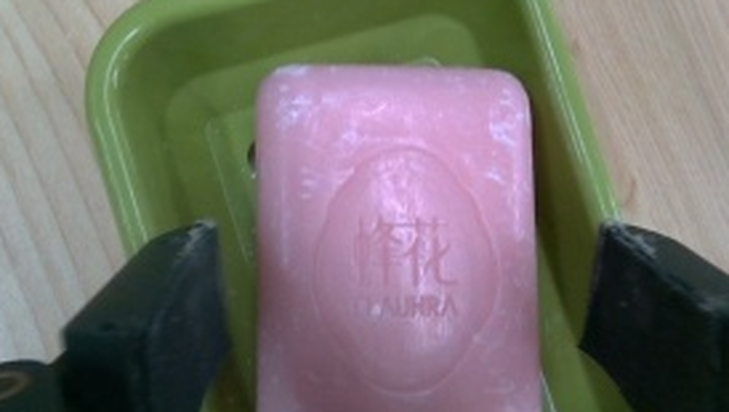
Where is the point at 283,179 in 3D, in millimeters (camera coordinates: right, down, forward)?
(-14, -4, 100)

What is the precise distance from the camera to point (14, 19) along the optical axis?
0.467 ft

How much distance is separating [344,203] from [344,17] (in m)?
0.045

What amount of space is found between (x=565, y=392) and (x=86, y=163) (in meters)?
0.120

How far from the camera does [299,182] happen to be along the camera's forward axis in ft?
0.327

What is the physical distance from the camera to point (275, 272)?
0.099 metres

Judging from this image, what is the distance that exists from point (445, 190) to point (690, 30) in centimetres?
10.6

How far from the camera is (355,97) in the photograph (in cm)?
10.1

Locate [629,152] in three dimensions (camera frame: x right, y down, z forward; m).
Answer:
(0.070, -0.014, 0.152)

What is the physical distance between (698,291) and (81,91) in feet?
0.441

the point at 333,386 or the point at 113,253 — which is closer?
the point at 333,386

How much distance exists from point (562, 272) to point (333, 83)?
61 mm

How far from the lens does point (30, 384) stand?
60 millimetres

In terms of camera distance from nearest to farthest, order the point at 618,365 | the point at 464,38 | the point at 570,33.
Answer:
the point at 618,365, the point at 464,38, the point at 570,33

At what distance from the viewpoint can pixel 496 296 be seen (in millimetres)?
97

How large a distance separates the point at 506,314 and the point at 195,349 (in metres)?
0.051

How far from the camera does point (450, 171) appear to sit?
100 mm

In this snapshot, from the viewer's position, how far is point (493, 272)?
0.321 ft

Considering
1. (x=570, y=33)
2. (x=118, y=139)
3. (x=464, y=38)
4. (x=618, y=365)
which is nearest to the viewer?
(x=618, y=365)

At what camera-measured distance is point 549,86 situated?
10.9 centimetres

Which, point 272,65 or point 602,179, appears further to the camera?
point 272,65

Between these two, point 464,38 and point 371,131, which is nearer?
point 371,131

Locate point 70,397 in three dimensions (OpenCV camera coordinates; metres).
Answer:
(-0.032, 0.021, 0.062)
